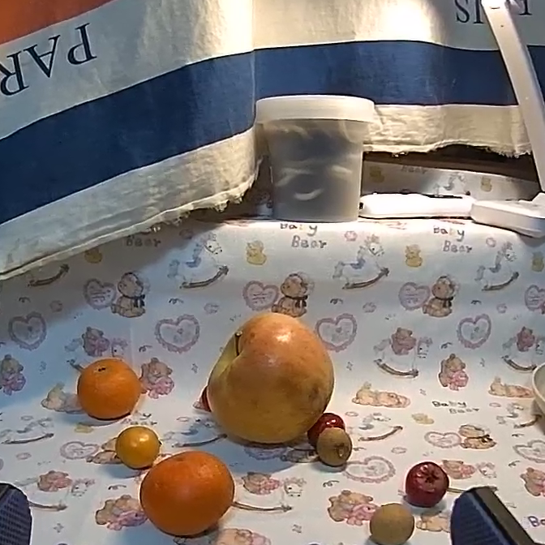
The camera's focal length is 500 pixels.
**Question:** Suppose a pointer is wrongly resting on the small orange fruit located at (x=187, y=491) instead of the white desk lamp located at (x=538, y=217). To fix it, should it slide left or right in the picture? Answer in JSON.
**Answer:** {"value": "right"}

**Question:** Scanning the picture right to left like Arabic text, which would you reach first, the small orange fruit located at (x=187, y=491) or the white desk lamp? Answer in JSON.
**Answer:** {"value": "the white desk lamp"}

**Question:** Reading the picture downward from its upper edge, which comes last, the small orange fruit located at (x=187, y=491) or the white desk lamp? Answer in JSON.
**Answer:** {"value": "the small orange fruit"}

